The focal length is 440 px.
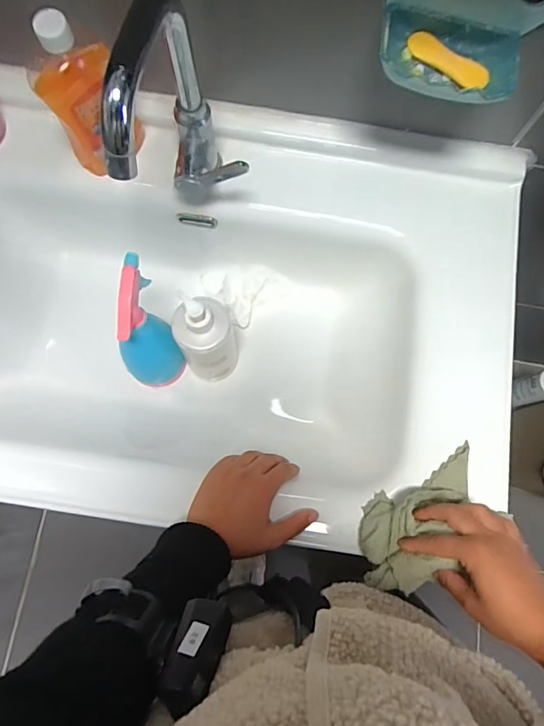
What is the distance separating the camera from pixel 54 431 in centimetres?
64.3

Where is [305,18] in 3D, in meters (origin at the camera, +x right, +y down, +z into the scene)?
(0.043, -0.444, 0.565)

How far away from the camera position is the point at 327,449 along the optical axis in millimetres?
657

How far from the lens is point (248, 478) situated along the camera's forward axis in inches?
17.98

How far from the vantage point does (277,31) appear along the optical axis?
559 millimetres

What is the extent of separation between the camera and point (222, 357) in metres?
0.56

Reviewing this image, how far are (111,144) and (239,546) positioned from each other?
0.36 metres

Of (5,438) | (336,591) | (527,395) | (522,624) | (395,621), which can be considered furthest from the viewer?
(527,395)

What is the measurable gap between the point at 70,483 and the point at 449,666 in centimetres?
57.5

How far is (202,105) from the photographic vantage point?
0.46 m

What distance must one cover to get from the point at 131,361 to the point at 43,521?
2.746ft

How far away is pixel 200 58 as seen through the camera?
51.9 cm

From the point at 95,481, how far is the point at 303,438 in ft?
1.09

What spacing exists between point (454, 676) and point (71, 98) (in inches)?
23.15

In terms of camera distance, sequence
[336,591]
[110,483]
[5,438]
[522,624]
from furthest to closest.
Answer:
[110,483] → [5,438] → [336,591] → [522,624]

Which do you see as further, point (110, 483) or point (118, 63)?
point (110, 483)

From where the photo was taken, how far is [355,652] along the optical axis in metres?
0.26

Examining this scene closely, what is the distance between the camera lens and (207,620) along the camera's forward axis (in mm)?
307

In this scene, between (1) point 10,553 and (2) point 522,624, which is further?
(1) point 10,553

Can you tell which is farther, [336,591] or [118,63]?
[336,591]

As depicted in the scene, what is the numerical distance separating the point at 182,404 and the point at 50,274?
273 mm

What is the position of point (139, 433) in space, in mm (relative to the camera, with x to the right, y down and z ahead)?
(-213, 114, 703)

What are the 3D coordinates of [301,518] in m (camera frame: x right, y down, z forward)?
(0.032, 0.163, 0.456)
